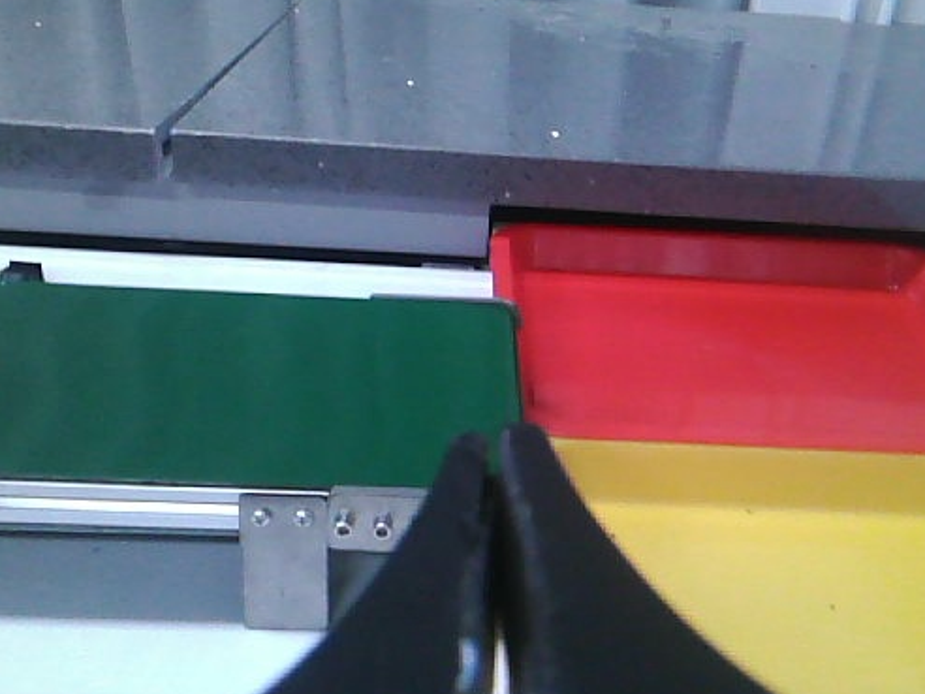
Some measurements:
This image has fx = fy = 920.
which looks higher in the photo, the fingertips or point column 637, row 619 the fingertips
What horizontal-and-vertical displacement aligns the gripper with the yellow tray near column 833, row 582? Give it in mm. right: 149 mm, then down: 213 mm
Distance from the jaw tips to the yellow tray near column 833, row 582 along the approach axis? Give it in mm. ~240 mm
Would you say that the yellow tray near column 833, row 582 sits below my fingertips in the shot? yes
